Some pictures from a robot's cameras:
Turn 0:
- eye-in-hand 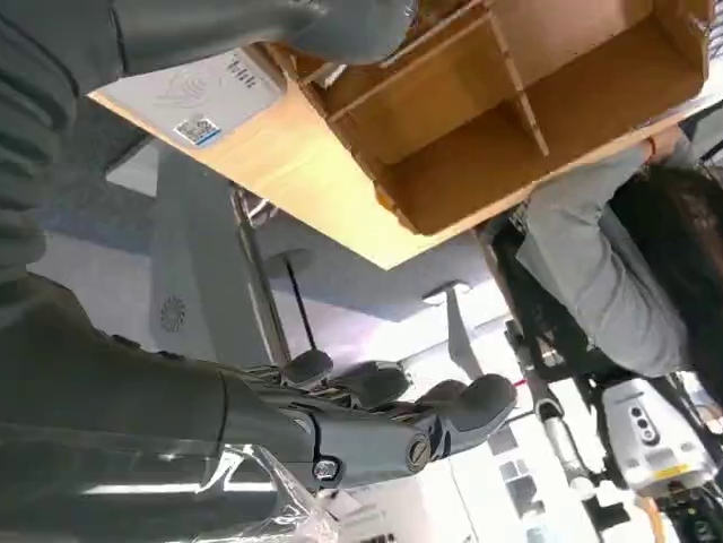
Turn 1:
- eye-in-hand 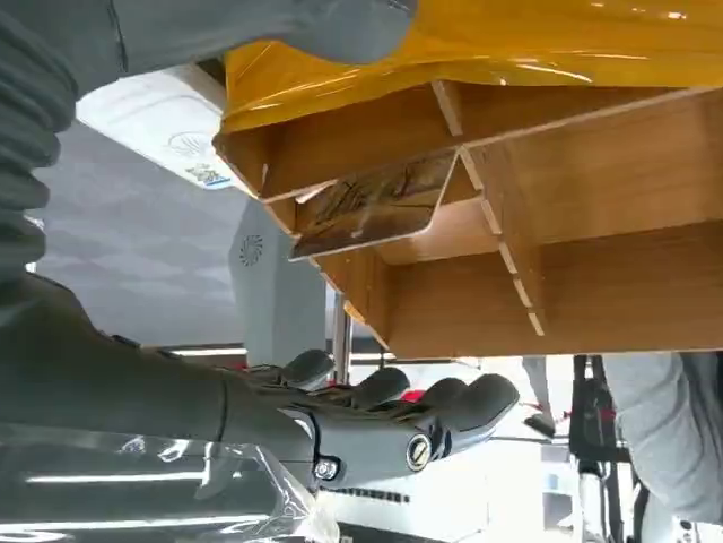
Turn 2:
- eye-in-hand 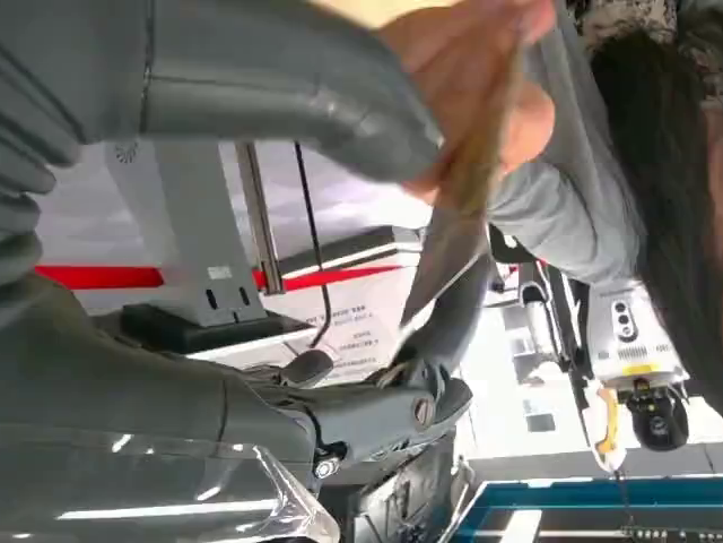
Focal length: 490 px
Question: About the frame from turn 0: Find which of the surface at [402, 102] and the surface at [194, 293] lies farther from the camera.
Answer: The surface at [194, 293].

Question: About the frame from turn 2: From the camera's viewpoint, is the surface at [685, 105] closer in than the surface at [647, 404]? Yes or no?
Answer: Yes.

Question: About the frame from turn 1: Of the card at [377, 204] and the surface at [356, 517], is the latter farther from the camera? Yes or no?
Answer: Yes.

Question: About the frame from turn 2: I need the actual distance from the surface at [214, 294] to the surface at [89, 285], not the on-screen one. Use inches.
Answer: 9.9 inches.

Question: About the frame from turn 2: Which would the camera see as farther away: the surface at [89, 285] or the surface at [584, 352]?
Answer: The surface at [584, 352].

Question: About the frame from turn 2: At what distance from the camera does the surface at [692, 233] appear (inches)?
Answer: 22.6 inches.

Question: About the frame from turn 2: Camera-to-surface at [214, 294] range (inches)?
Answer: 44.1 inches.

